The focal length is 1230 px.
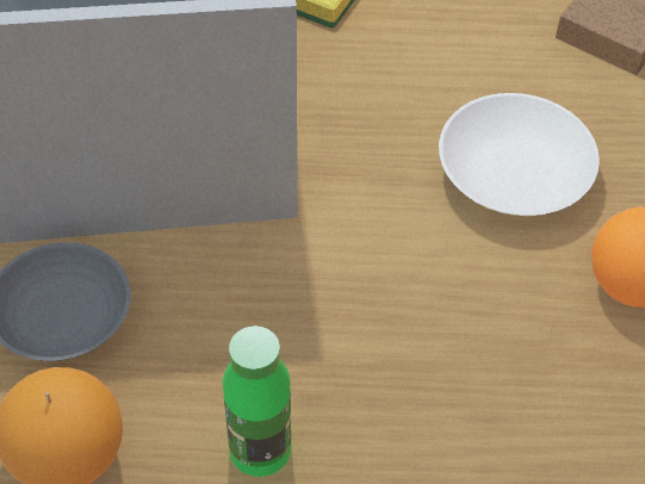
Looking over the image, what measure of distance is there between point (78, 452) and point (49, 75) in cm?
24.4

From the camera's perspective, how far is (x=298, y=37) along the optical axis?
108.4cm

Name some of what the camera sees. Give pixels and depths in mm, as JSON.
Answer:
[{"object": "bowl", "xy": [57, 302], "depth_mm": 910}, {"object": "box", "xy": [614, 24], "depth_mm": 1063}, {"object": "bottle", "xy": [258, 403], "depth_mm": 756}]

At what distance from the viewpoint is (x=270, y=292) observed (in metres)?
0.922

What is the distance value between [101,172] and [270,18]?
0.608 ft

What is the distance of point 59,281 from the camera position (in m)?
0.920

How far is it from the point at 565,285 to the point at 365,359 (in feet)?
0.550

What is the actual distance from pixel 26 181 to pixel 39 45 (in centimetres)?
13.5

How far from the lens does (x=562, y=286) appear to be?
3.047 ft

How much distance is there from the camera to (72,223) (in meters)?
0.938

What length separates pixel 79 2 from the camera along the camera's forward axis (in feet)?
3.612

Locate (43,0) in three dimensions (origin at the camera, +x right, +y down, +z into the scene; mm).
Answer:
(-245, -213, 1102)

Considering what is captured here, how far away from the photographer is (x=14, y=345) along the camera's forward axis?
34.47 inches

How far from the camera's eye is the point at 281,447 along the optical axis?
2.666 ft

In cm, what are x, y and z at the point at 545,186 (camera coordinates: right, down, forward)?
(17.9, -4.5, 98.2)
